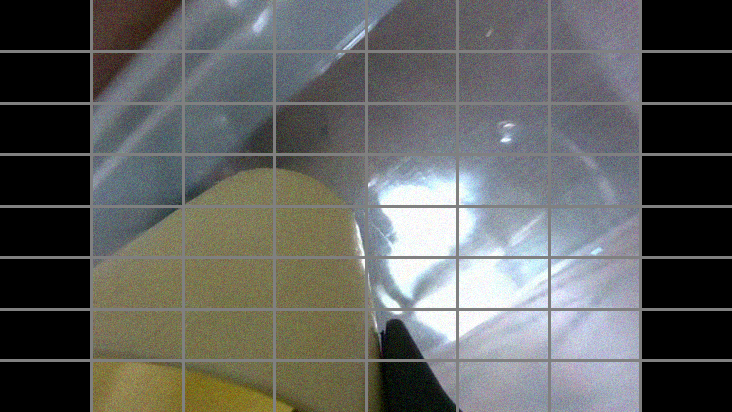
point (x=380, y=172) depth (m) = 0.184
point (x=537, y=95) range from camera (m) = 0.170
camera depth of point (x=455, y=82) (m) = 0.170
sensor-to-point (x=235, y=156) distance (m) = 0.185
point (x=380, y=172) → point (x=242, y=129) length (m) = 0.070
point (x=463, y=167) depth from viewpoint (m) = 0.182
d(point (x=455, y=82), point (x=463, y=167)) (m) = 0.040
